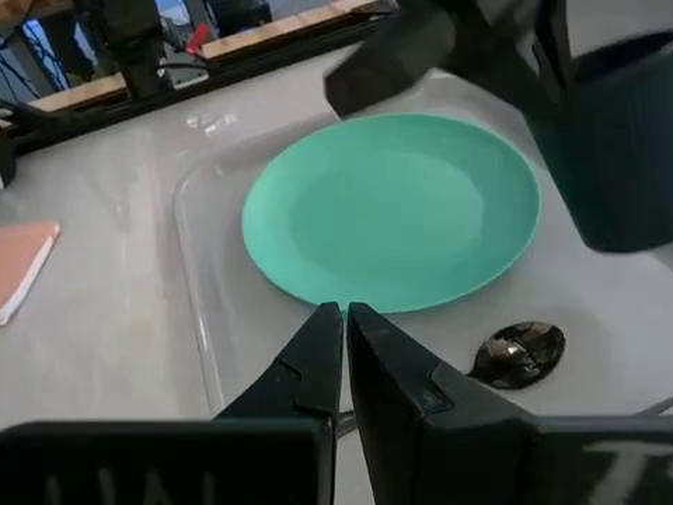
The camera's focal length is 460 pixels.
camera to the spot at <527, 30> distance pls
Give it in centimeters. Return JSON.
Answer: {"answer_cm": 21.0}
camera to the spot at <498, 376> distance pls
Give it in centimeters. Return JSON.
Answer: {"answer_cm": 27.7}
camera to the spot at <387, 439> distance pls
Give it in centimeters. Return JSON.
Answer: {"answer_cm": 7.1}
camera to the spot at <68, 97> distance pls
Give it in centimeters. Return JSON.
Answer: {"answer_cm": 65.6}
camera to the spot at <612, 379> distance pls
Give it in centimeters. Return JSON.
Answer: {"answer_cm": 27.5}
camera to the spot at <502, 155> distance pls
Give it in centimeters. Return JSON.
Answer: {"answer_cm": 39.6}
